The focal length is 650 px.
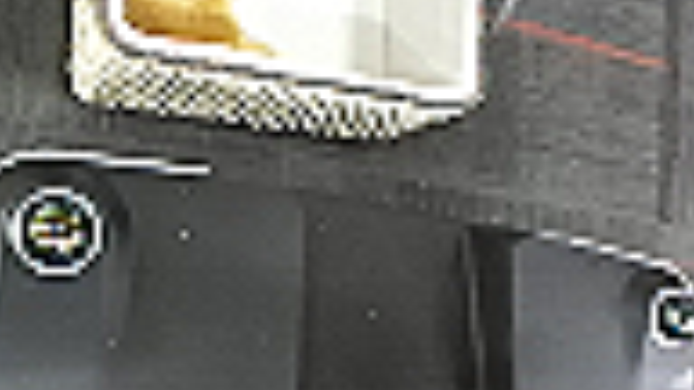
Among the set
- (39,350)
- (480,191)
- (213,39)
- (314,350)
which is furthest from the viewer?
(480,191)

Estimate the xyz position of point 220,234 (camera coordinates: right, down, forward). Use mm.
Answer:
(-88, 27, 445)

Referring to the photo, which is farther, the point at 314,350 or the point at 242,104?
the point at 242,104

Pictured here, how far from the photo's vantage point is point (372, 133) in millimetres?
796

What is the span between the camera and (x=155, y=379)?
1.304 ft

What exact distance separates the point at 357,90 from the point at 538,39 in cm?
44.7

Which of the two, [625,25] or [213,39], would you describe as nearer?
[213,39]

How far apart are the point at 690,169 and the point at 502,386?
0.722 meters

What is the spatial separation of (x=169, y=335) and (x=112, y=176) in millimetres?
113

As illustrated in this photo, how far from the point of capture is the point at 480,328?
0.569m

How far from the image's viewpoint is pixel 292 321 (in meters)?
0.454

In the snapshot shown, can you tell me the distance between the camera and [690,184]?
3.615 feet

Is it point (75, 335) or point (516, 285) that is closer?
point (75, 335)

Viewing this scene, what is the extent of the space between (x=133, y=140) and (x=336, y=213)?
0.892ft

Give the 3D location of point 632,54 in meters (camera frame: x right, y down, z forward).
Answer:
(0.425, -0.208, 1.073)

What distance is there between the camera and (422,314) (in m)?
0.556

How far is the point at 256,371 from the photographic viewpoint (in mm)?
431

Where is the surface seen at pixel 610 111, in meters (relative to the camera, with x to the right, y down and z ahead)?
(0.385, -0.119, 1.038)

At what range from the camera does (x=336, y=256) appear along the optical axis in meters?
0.530

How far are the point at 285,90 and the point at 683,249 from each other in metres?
0.756

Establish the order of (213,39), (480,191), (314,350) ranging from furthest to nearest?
(480,191)
(213,39)
(314,350)

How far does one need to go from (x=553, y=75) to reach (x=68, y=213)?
0.778 meters

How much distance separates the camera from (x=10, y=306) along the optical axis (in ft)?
1.197
